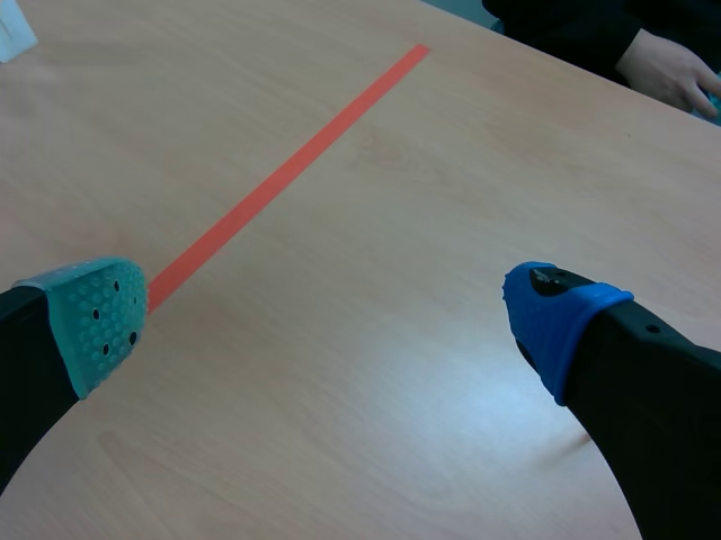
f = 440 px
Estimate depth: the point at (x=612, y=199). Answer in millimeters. Approx. 431 millimeters.
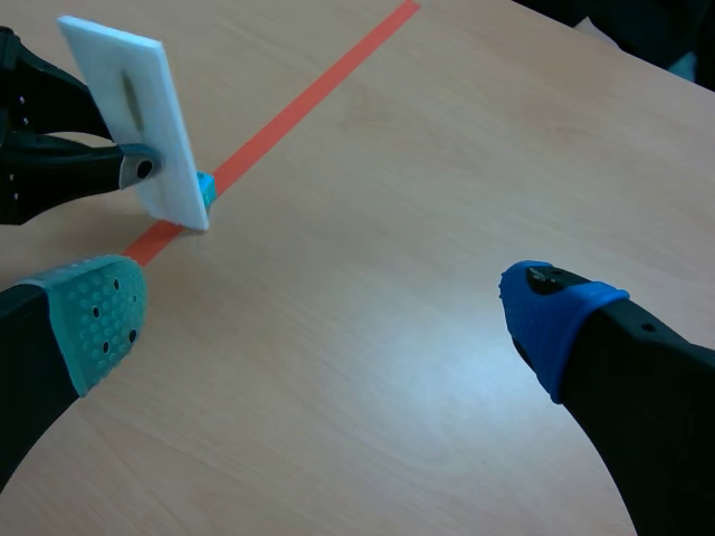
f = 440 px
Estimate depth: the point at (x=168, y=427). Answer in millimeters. Approx. 265 millimeters.
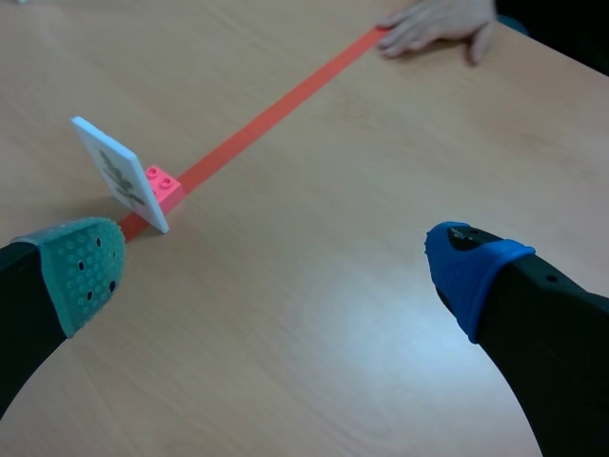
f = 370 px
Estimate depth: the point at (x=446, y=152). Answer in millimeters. Approx. 381 millimeters.
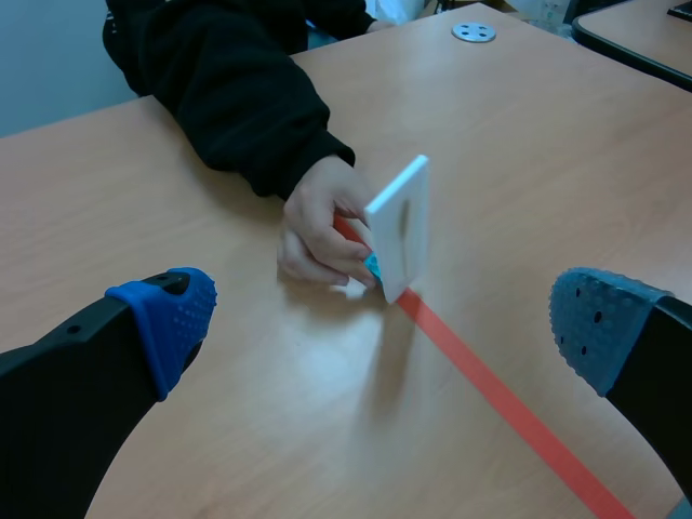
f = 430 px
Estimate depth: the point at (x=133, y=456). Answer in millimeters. Approx. 279 millimeters.
